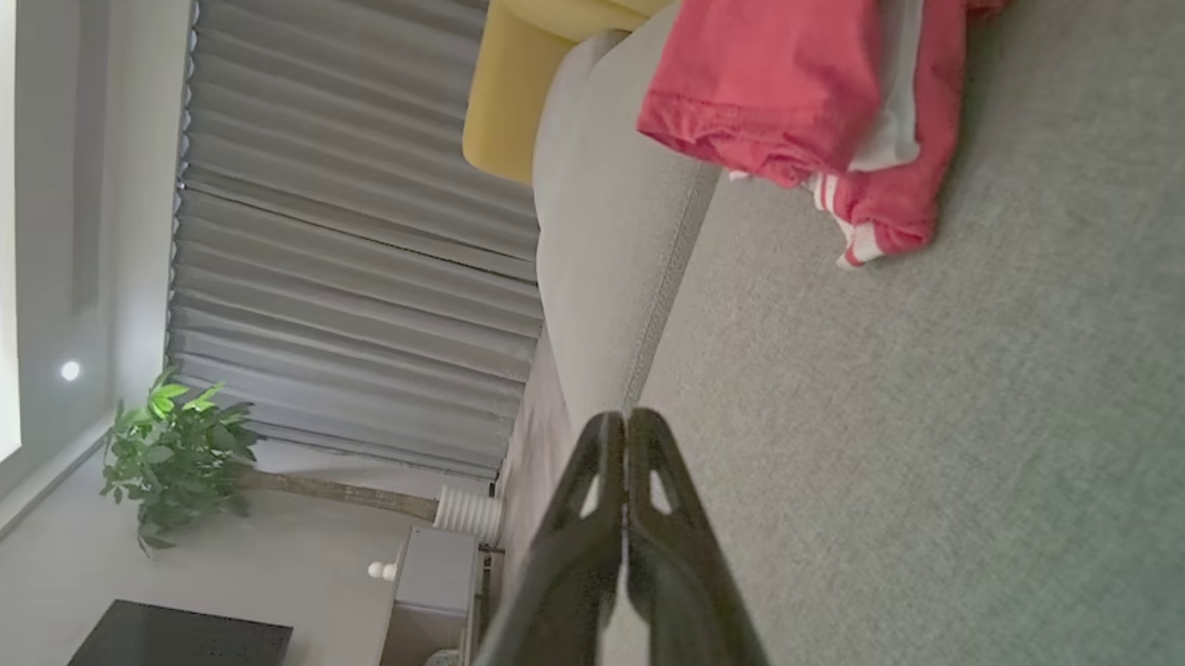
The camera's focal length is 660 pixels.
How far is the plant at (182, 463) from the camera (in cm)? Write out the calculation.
Physical span ≈ 65.8 cm
Endpoints: (150, 391), (205, 514)
Apparent span = √((205 − 150)² + (514 − 391)²) = 135 px
Depth = focal length × physical span / apparent span = 660 × 65.8 / 135 = 321.7 cm
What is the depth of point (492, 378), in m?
4.023
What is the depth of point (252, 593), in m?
2.948
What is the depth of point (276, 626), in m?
2.751
